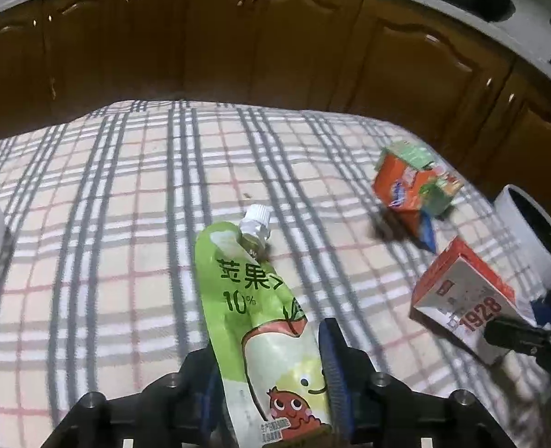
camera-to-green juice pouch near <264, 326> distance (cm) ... 11
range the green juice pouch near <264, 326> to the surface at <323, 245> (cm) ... 10
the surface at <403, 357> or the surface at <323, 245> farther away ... surface at <323, 245>
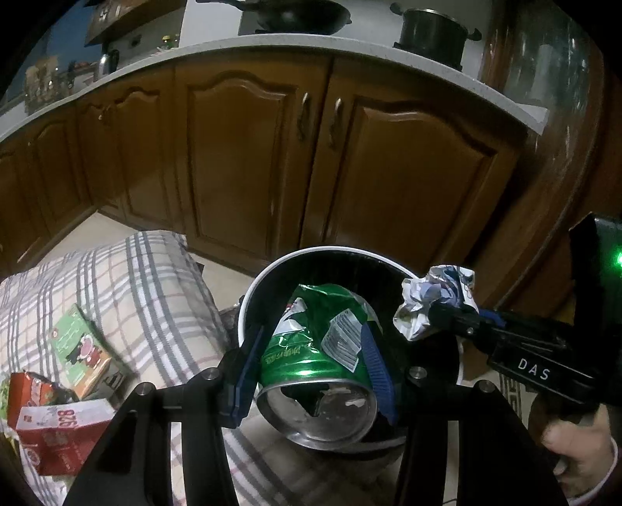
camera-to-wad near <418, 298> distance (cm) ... 17
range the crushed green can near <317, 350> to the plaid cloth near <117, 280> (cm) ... 23
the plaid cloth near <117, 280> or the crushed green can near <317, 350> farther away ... plaid cloth
